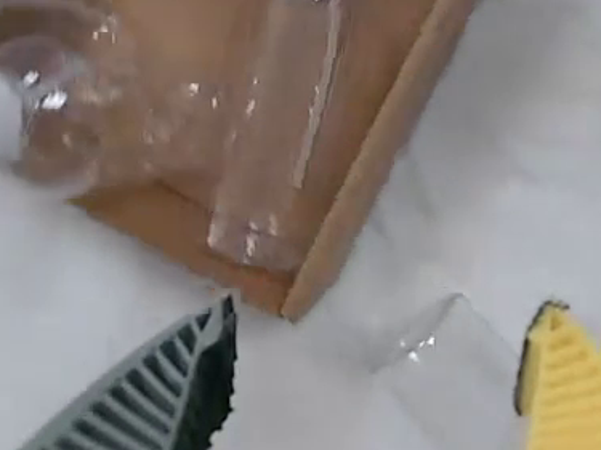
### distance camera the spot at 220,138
about 0.26 metres

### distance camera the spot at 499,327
about 0.25 metres

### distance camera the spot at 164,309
about 0.28 metres

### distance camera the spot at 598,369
about 0.11 metres

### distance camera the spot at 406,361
about 0.26 metres

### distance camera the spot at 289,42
about 0.24 metres

